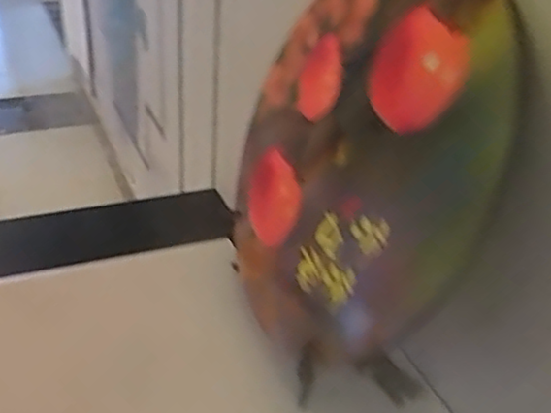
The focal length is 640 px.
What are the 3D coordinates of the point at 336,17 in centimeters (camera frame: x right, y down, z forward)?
(4.4, -13.7, 48.9)

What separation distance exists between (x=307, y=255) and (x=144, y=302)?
189mm

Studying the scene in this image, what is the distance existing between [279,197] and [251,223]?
1.78 inches

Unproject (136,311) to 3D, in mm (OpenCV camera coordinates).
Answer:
(-126, 95, 568)

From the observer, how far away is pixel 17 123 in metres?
1.97

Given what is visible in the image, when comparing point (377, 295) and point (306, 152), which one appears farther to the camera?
point (306, 152)

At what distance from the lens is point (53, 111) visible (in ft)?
6.66

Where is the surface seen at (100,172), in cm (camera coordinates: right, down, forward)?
(-48.6, -9.5, 177.0)

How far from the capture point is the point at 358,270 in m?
0.41

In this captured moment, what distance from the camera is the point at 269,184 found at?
1.729 feet

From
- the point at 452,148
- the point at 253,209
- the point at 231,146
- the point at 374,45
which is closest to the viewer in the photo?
the point at 452,148

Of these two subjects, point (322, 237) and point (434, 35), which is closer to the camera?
point (434, 35)

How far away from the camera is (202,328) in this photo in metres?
0.56

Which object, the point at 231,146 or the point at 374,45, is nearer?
the point at 374,45

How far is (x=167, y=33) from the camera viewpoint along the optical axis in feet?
3.47

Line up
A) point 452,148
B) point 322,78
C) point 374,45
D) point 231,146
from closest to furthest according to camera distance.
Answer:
point 452,148, point 374,45, point 322,78, point 231,146

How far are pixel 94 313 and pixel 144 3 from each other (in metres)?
0.76

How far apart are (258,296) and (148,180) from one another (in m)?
0.93

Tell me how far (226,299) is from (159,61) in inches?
26.60

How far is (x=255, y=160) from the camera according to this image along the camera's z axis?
0.56 m

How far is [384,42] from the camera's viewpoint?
1.408 ft

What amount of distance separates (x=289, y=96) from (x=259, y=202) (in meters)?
0.09

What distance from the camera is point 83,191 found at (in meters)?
1.69
